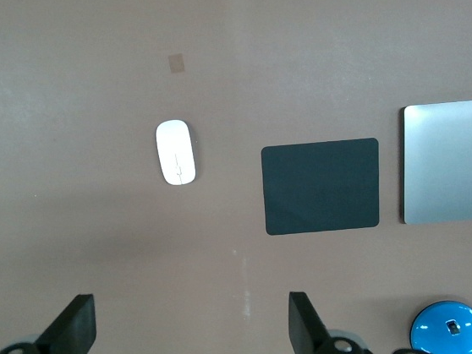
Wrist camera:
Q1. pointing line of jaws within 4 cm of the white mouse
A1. nope

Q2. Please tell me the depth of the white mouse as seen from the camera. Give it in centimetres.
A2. I'd estimate 56.1 cm.

